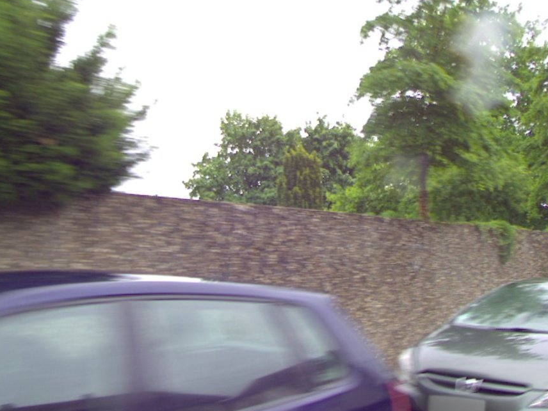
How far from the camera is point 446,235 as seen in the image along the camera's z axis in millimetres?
10865

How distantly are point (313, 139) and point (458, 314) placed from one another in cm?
4612

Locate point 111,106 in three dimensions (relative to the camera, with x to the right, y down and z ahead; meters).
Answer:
(-1.48, -0.86, 5.75)

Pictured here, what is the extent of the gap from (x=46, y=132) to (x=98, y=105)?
0.62 meters

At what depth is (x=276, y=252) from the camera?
799 centimetres

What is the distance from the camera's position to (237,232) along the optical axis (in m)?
7.55

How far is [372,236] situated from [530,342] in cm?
477

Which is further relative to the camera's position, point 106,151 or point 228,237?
point 228,237

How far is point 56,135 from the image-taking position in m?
5.33

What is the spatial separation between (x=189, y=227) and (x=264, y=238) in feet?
3.75

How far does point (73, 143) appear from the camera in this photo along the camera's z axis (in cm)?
546

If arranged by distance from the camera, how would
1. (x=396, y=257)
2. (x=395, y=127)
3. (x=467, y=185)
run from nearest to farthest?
(x=396, y=257) < (x=395, y=127) < (x=467, y=185)

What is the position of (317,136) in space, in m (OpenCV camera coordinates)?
(3.29, -5.08, 50.03)

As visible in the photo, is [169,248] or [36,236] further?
[169,248]

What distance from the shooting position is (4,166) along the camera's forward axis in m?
5.24

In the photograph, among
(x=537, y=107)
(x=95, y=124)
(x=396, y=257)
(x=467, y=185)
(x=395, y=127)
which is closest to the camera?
(x=95, y=124)

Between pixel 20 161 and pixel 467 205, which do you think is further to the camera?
pixel 467 205

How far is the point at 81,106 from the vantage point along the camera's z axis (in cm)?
551

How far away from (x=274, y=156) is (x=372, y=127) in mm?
36495

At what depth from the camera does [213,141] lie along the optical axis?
4779cm

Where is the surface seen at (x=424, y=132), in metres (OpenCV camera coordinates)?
(2.27, -1.06, 10.04)

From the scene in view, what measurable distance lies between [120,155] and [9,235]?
1295 millimetres

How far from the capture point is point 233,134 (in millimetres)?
47500
